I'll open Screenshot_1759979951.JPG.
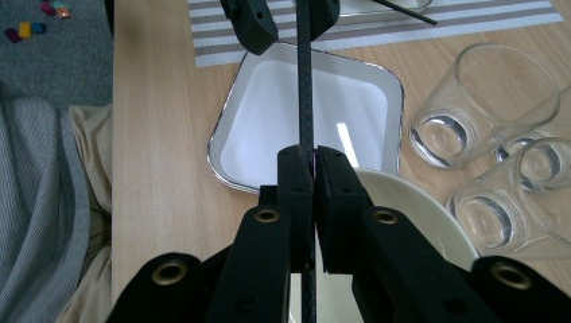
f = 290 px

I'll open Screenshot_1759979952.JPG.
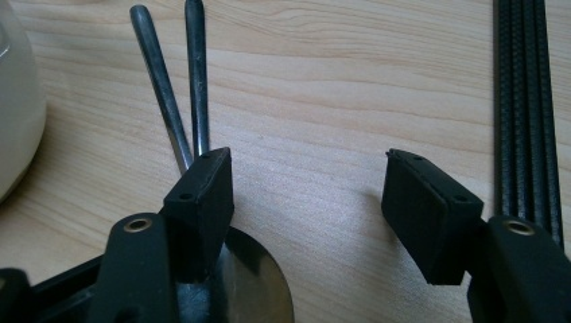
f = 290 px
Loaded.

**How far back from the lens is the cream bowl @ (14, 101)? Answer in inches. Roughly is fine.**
4

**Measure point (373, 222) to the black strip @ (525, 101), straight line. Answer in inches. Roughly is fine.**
4

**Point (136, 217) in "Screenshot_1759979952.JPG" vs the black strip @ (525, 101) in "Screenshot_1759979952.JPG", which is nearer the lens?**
point (136, 217) in "Screenshot_1759979952.JPG"

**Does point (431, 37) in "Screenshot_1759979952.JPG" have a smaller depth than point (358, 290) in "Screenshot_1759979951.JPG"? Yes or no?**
No

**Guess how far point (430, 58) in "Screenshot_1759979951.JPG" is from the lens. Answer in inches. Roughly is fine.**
13

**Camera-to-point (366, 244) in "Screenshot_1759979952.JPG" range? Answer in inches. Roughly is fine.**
4

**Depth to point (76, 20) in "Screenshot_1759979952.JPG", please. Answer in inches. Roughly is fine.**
6

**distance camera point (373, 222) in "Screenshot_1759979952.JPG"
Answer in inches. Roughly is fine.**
4

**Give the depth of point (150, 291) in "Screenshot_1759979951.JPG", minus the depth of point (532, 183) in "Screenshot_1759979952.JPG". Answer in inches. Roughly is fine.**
-2

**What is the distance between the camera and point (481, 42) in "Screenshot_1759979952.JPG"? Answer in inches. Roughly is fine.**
6

